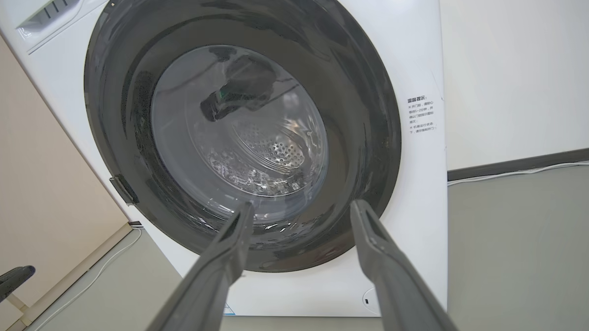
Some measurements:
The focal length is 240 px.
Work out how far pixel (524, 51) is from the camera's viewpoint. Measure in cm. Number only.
50.1

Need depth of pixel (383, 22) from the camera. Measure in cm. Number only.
24.1

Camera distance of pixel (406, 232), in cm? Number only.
36.2

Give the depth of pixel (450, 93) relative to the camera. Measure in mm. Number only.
580

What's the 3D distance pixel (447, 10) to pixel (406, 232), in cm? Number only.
48.8

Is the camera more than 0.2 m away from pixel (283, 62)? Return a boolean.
True

